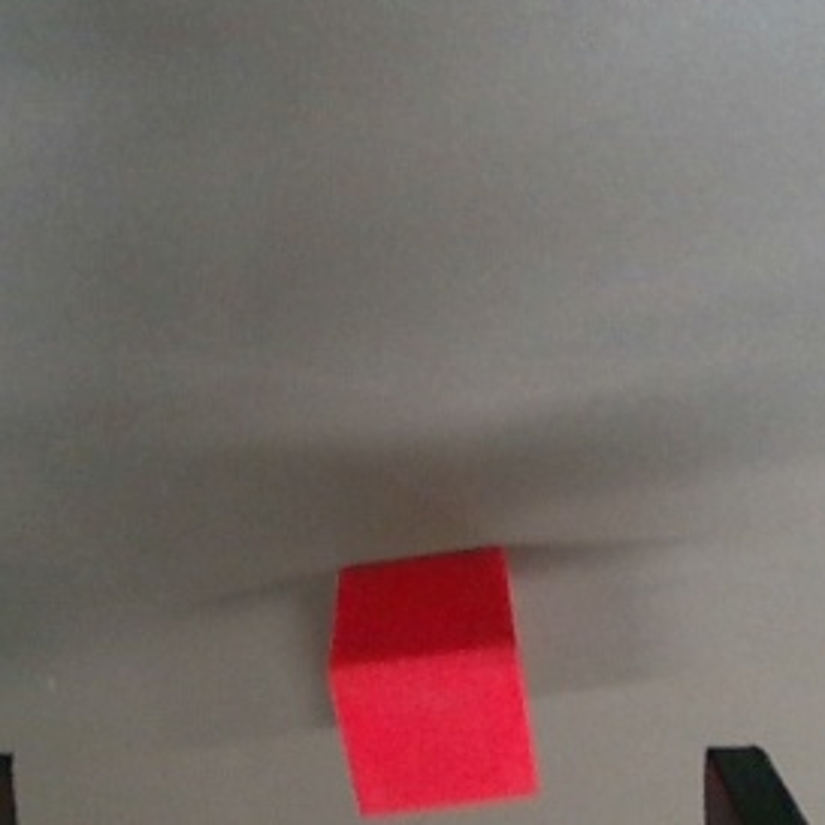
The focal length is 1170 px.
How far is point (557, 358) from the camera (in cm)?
22.6
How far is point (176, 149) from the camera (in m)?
0.21
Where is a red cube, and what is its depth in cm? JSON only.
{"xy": [427, 690], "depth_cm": 21.4}
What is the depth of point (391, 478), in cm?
23.5
